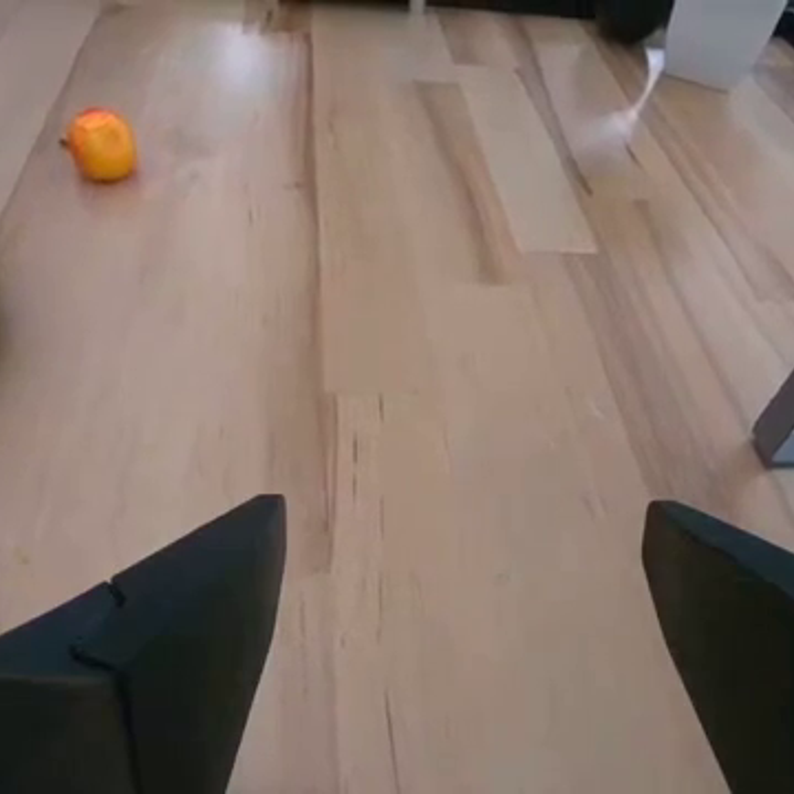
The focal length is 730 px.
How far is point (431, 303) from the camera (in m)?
0.308
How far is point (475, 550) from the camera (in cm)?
22.8
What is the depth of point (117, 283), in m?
0.294
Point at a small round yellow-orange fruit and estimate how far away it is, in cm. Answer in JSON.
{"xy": [98, 142], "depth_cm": 32.4}
